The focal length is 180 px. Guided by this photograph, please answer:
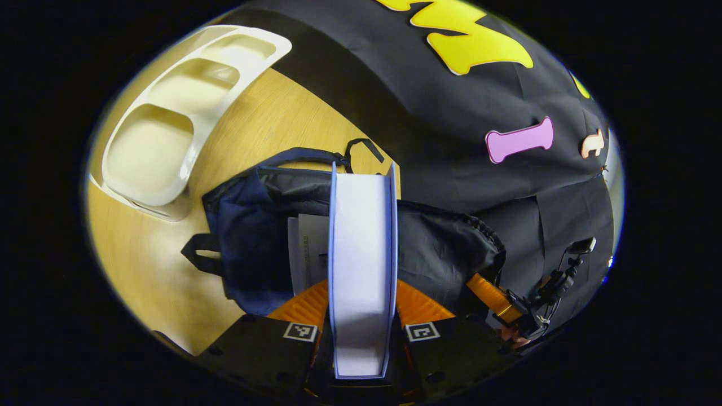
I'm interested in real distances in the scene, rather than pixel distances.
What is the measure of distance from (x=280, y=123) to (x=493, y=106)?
1.712ft

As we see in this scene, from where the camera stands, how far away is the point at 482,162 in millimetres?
510

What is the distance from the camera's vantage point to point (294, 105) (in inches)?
13.03

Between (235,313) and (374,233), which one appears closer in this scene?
(374,233)

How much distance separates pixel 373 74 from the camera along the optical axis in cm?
31.1

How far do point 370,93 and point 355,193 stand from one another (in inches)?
15.82

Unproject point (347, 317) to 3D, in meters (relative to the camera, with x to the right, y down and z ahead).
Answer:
(-0.008, 0.078, 0.090)

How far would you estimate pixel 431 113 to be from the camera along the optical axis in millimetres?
379

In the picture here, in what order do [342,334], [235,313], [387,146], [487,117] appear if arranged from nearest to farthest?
1. [342,334]
2. [235,313]
3. [487,117]
4. [387,146]

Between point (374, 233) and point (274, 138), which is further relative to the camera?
point (274, 138)

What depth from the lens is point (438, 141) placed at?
482 millimetres

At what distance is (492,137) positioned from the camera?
38.8 centimetres

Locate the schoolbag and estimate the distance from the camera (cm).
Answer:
(248,237), 19.8 cm

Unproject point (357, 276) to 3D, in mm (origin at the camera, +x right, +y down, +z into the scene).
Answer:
(-2, 47, 96)

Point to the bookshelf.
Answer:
(169, 124)

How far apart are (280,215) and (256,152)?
0.441ft

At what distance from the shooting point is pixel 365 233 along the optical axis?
10.1 cm

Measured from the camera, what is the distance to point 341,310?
0.299ft

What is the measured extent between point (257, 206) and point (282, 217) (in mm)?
44
